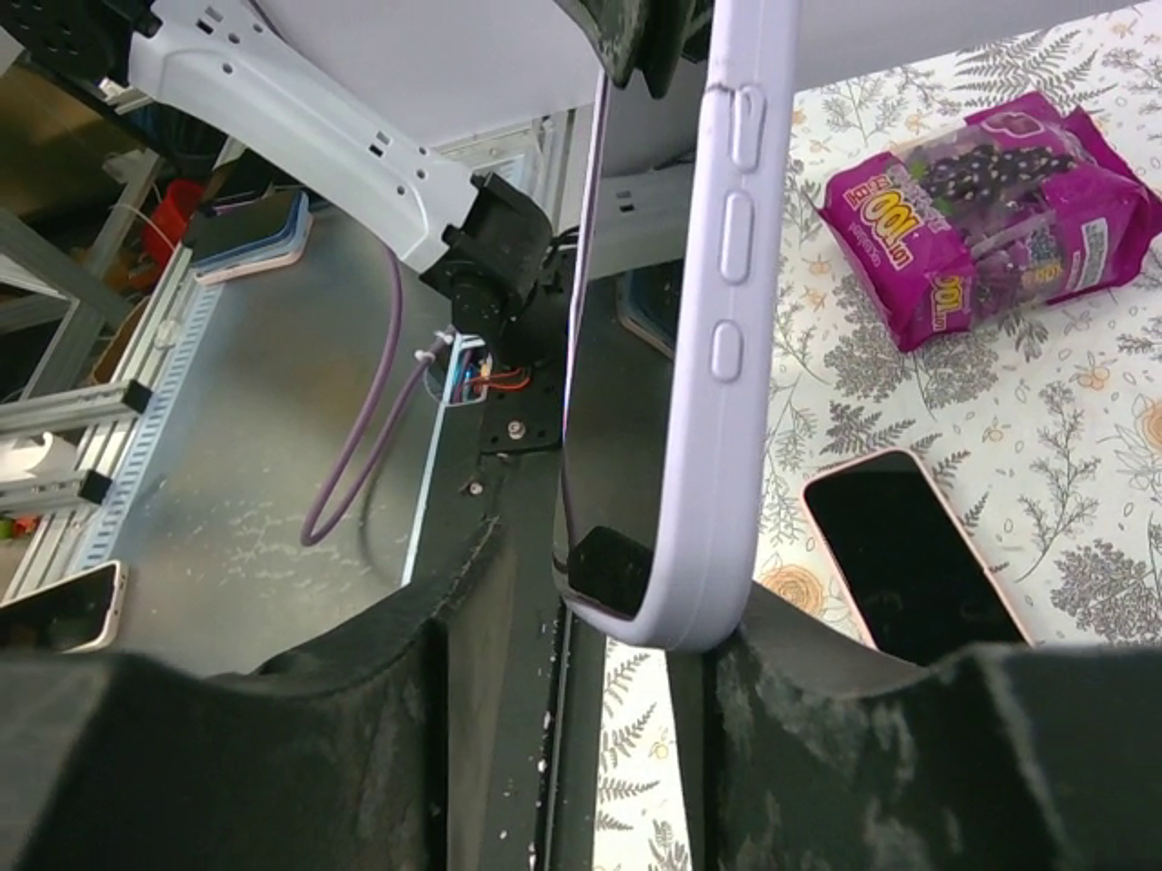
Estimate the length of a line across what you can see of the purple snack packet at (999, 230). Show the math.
Physical span ≈ 12.4 cm
Edges: (960, 128), (1028, 304)
Span in the image = √((1028 - 960)² + (304 - 128)²) = 189 px
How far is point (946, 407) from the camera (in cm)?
44.7
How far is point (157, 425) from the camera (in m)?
0.73
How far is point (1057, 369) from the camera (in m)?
0.43
